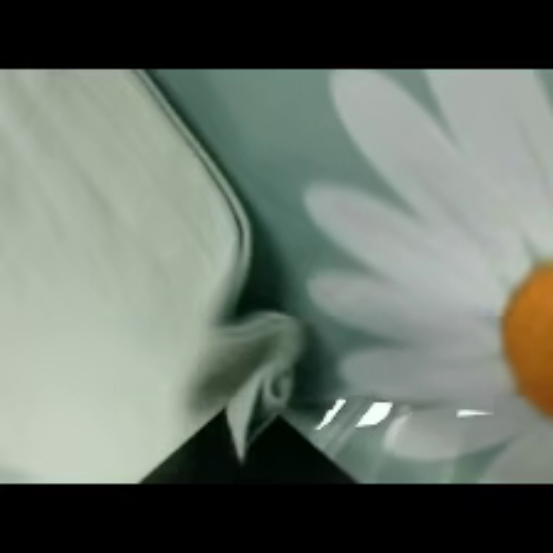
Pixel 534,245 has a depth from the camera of 8.7 centimetres.
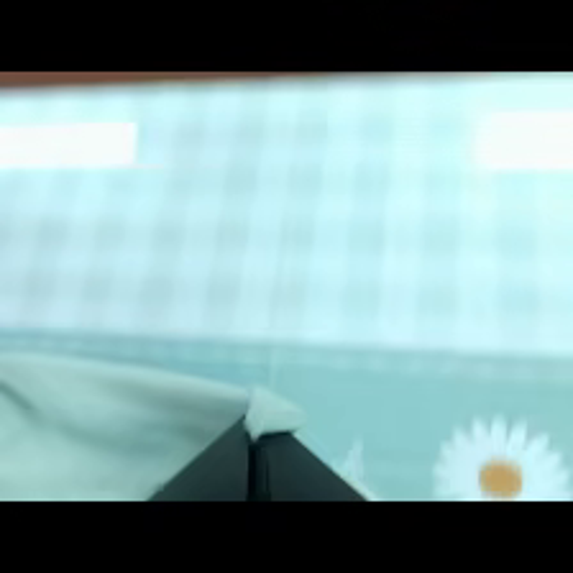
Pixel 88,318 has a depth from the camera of 67.4 centimetres.
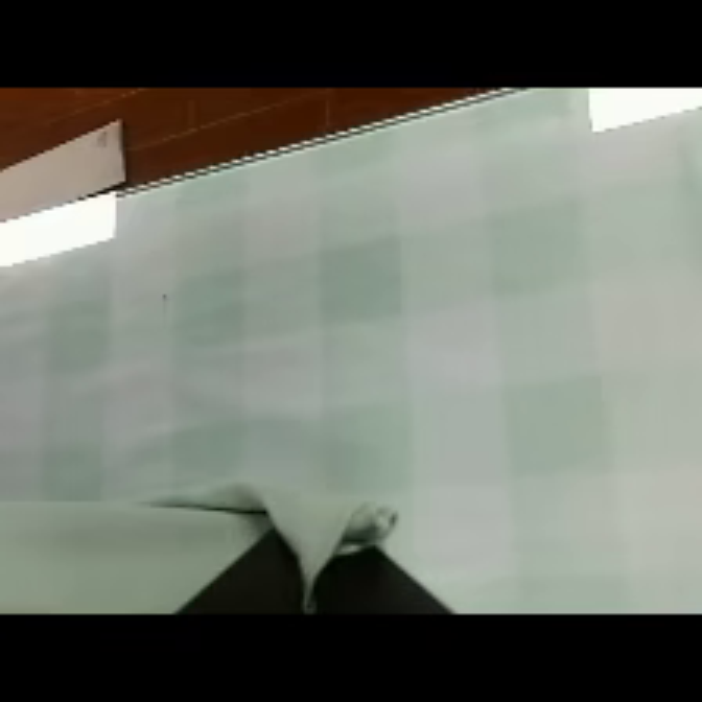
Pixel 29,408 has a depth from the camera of 37.3 centimetres.
